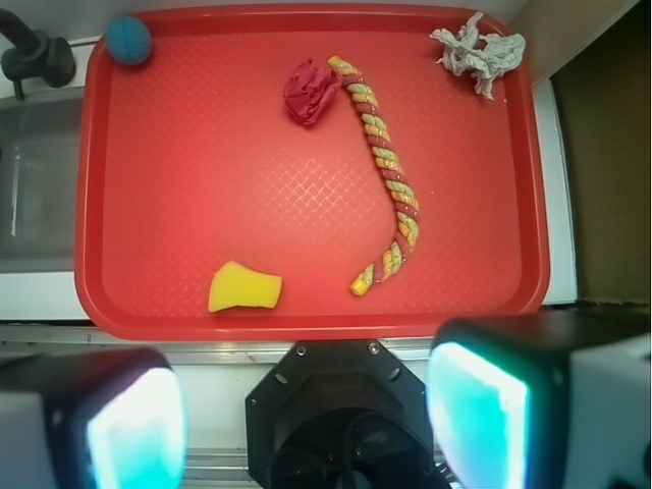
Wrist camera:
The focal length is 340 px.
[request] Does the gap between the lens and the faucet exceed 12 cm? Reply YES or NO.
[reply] YES.
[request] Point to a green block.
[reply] I don't see a green block.
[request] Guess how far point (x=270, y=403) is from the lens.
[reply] ~26.6 cm.
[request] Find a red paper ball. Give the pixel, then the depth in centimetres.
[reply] (x=308, y=90), 28.5 cm
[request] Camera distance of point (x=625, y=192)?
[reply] ~26.2 cm.
